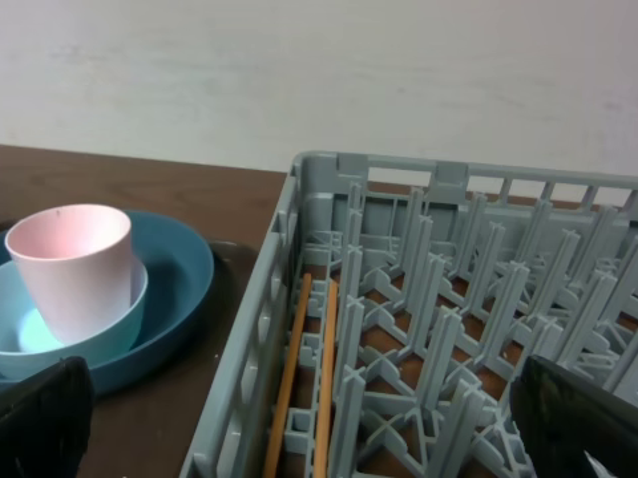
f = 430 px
The distance between the camera and the spot at pixel (3, 60) comes out to 0.585 m.
The spot at pixel (604, 262) has a depth from the camera of 0.420 m.
The distance between the camera and the spot at pixel (314, 71) comes out to 0.547 m.
Of the spot at pixel (257, 31) and the spot at pixel (460, 226), the one with the larger depth is the spot at pixel (257, 31).
The spot at pixel (447, 406) is at a depth of 0.273 m.
Judging by eye, the spot at pixel (301, 217) is 0.417 m from the camera.
